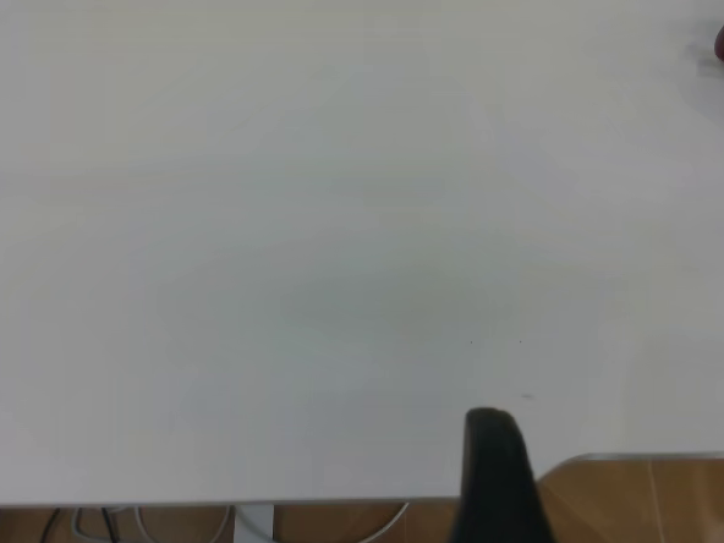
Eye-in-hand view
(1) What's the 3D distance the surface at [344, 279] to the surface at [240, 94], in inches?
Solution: 6.9 inches
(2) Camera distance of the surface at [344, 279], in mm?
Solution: 509 millimeters
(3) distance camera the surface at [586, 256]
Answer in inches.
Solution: 20.2 inches
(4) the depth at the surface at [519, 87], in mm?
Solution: 574 millimeters
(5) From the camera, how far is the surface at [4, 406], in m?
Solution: 0.476 meters
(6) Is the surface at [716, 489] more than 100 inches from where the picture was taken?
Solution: no
